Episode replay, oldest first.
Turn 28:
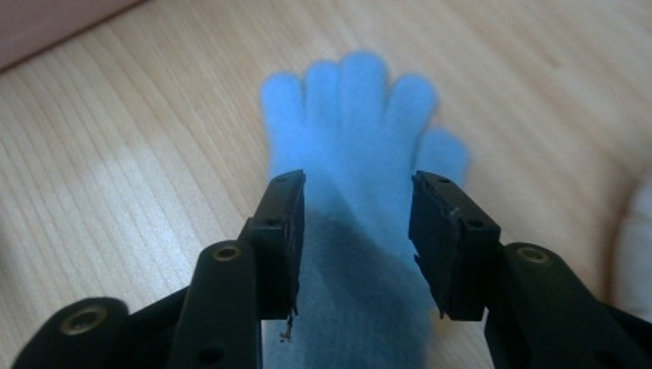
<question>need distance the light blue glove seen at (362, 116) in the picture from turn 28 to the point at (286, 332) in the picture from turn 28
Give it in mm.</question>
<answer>88 mm</answer>
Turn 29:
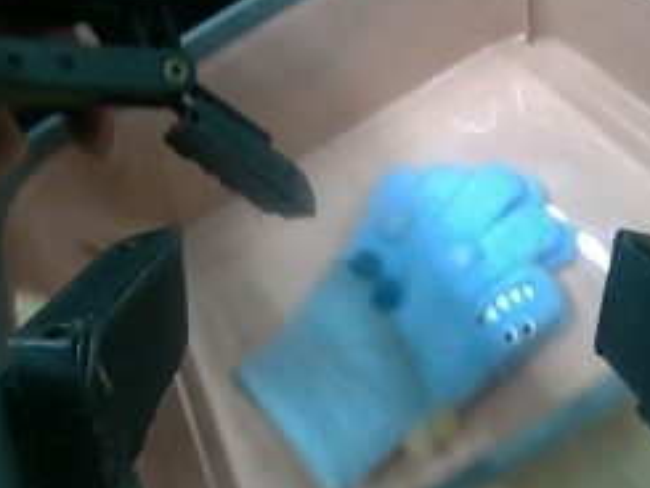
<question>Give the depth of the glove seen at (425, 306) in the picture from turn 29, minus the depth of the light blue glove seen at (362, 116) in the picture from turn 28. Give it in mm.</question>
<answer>61 mm</answer>
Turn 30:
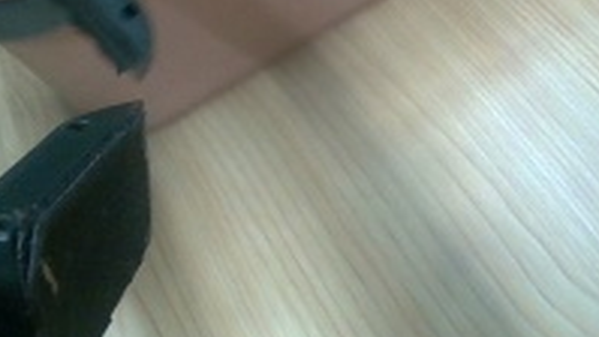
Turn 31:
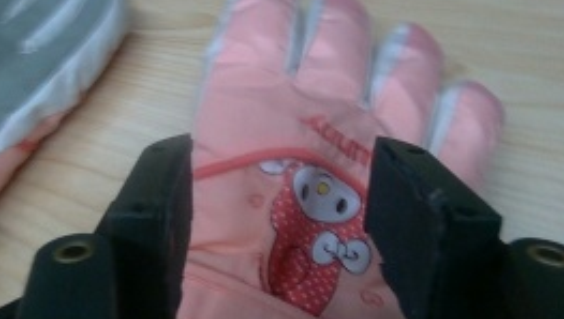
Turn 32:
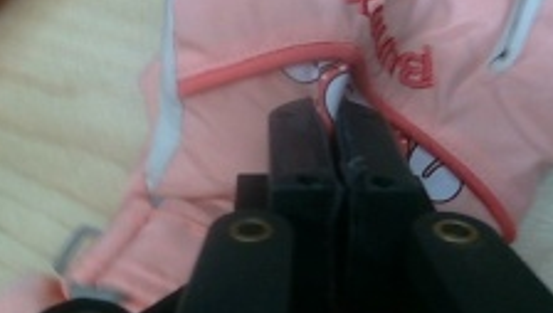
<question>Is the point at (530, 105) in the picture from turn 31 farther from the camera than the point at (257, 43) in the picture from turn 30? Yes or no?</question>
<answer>No</answer>
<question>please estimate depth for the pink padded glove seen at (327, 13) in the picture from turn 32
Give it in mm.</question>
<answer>116 mm</answer>
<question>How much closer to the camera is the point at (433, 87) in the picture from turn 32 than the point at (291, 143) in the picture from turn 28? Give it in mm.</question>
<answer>24 mm</answer>
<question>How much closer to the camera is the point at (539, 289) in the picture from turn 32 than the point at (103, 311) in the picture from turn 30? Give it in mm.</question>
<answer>22 mm</answer>
